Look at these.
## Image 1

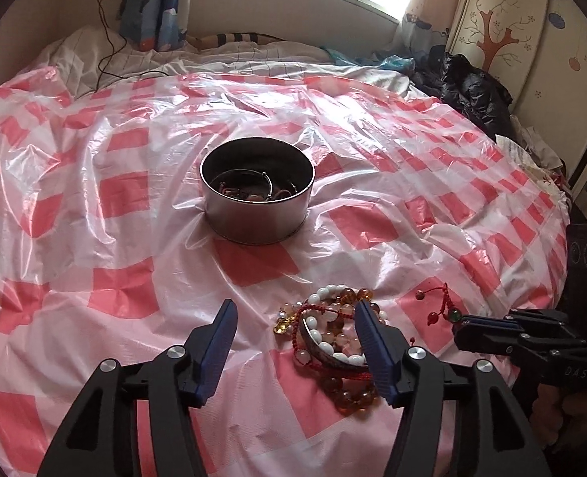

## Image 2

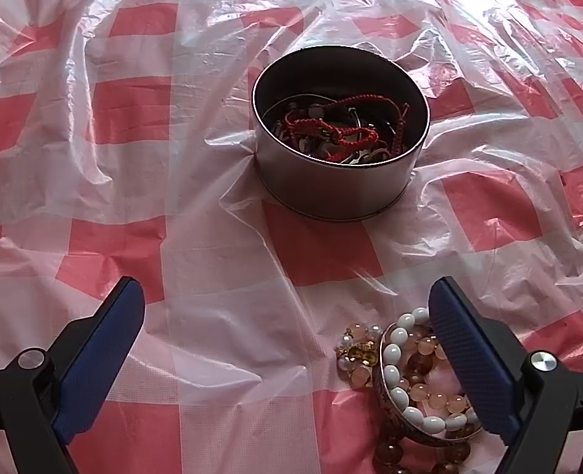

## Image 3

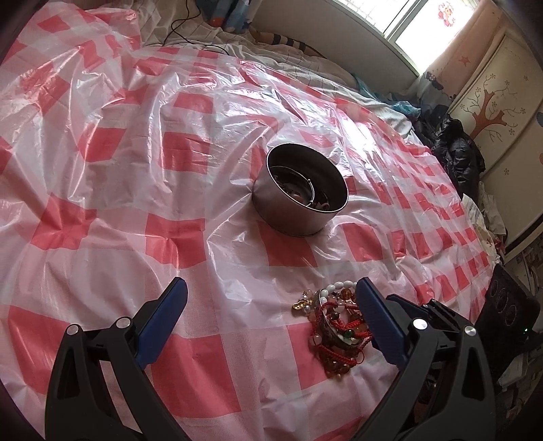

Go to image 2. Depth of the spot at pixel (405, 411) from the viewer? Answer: Close to 137 mm.
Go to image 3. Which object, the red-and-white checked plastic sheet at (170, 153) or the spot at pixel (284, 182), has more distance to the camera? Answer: That would be the spot at pixel (284, 182).
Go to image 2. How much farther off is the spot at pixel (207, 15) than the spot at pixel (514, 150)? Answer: Depth difference is 50 mm.
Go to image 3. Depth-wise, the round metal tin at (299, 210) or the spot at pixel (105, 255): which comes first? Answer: The spot at pixel (105, 255) is closer.
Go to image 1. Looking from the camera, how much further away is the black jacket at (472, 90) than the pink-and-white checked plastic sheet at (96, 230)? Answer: About 511 mm further away.
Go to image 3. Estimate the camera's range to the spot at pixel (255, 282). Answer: The camera is 159 mm from the spot at pixel (255, 282).
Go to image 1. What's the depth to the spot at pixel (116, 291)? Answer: It's about 144 mm away.
